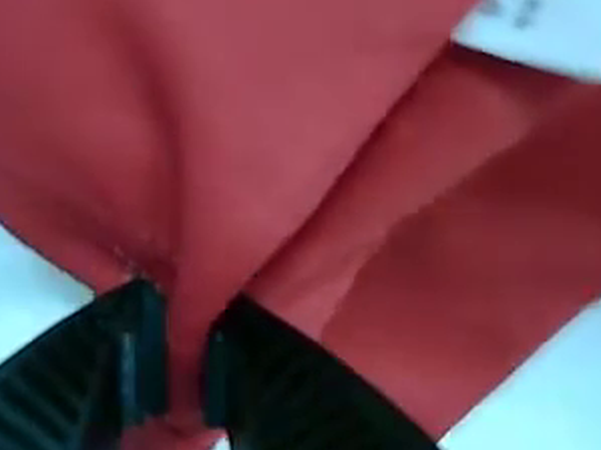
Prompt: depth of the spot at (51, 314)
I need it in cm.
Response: 23.4 cm

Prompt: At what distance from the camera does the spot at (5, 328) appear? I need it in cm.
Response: 23.6 cm

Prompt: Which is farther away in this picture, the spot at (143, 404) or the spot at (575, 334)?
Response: The spot at (575, 334)

